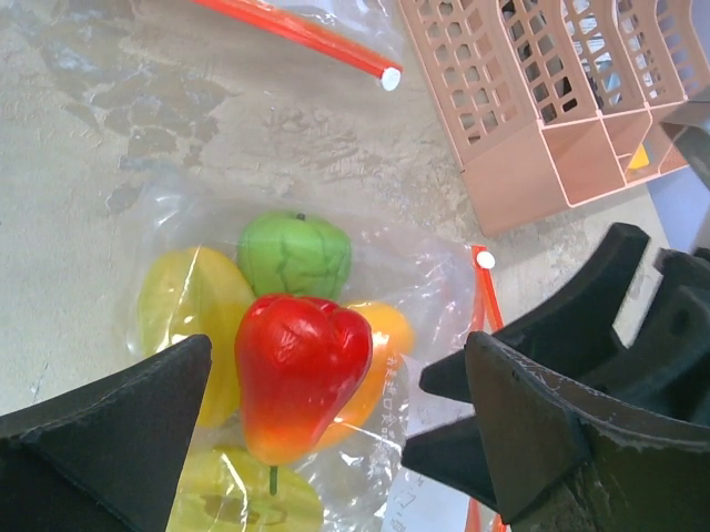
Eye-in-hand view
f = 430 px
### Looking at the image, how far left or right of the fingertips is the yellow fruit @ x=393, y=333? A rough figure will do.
3 cm to the right

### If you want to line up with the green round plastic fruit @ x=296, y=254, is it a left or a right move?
left

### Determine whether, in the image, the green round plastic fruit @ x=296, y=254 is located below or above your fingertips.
above

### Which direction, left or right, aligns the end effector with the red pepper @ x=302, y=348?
left

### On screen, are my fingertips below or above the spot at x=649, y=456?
above

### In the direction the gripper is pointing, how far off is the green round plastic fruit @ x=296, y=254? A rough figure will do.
approximately 8 cm

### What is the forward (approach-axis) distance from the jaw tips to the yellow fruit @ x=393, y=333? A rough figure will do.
approximately 7 cm

